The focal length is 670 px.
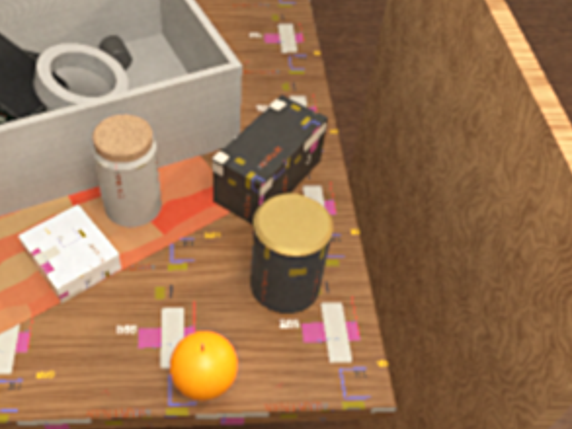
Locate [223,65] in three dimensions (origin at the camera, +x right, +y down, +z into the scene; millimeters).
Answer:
(-71, -167, 748)

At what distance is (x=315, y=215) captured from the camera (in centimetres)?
63.1

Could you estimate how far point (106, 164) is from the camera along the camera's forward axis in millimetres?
665

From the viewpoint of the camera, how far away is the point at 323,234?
2.023 feet

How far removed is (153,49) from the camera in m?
0.947

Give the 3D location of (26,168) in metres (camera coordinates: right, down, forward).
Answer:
(-0.282, -0.050, 0.706)

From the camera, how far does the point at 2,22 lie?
33.06 inches

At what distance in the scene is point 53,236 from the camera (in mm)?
689

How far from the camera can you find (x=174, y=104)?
0.743 m

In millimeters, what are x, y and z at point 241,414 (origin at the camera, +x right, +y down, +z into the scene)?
(-43, 186, 619)

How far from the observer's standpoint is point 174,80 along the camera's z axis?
725 mm

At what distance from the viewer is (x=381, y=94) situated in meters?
1.181
